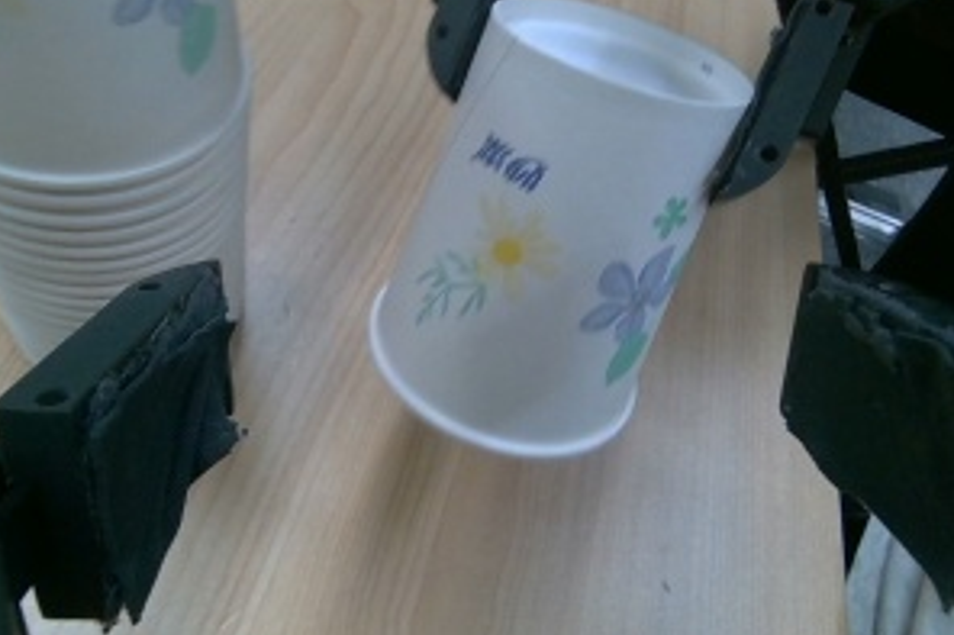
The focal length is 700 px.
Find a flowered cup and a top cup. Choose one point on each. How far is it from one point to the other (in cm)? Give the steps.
Flowered cup: pixel (520, 301), depth: about 13.9 cm
Top cup: pixel (56, 4), depth: about 11.2 cm
Offset across the image: about 9.1 cm
Depth offset = 13.9 - 11.2 = 2.7 cm
Straight-line distance = sqrt(offset across the image^2 + depth offset^2) = sqrt(9.1^2 + 2.7^2) = 9.5 cm
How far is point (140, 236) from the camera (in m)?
0.157
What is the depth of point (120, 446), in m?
0.070
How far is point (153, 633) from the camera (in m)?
0.179
